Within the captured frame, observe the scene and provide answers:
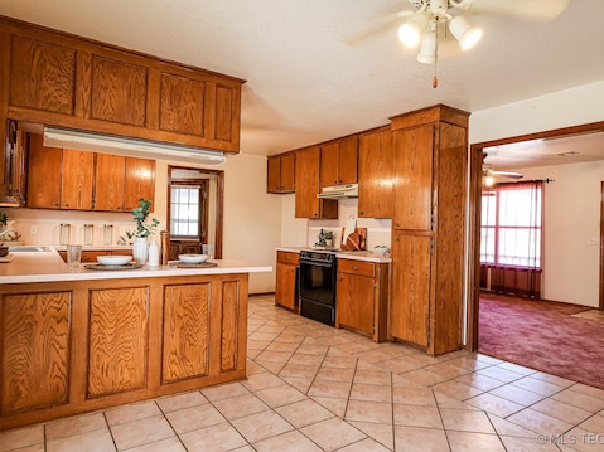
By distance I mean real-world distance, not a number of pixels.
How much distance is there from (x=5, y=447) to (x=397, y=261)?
334 cm

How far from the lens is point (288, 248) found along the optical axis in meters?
5.76

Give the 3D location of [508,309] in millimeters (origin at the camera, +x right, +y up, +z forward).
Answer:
(3291, -1323, 6112)

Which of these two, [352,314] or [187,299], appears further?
[352,314]

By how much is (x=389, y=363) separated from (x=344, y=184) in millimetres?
2408

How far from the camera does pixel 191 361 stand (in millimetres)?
2895

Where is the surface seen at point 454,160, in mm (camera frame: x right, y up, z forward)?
(1534, 656, 3889)

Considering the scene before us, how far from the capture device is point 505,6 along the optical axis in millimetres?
1942

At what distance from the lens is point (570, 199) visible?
21.4 ft

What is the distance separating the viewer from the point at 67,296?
250cm

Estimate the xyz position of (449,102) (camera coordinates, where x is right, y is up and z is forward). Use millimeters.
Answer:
(1402, 1170, 3680)

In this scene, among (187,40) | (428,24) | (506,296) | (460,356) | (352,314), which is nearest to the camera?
(428,24)

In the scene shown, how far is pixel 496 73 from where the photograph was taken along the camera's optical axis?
294 cm

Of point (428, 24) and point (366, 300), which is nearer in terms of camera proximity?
point (428, 24)

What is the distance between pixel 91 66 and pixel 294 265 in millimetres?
3516

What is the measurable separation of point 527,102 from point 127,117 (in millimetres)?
3353

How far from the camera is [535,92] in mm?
3308

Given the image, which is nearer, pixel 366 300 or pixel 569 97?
pixel 569 97

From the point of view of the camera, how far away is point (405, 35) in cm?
185

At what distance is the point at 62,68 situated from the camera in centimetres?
269

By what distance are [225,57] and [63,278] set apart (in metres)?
1.81

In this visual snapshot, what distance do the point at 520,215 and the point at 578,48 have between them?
5.39m

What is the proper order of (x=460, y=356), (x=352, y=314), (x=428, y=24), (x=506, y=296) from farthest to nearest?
(x=506, y=296) → (x=352, y=314) → (x=460, y=356) → (x=428, y=24)
